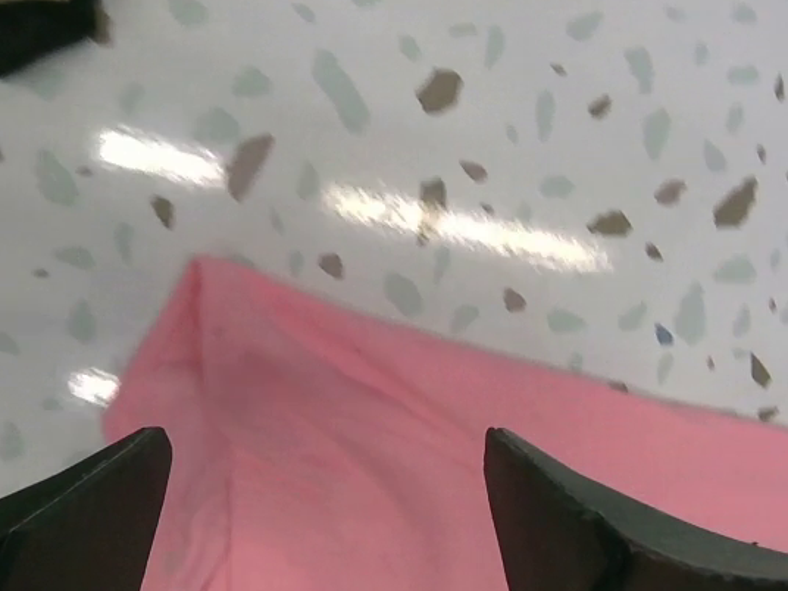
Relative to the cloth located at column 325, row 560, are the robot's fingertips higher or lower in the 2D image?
higher
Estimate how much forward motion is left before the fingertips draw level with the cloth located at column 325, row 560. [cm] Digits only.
1.7
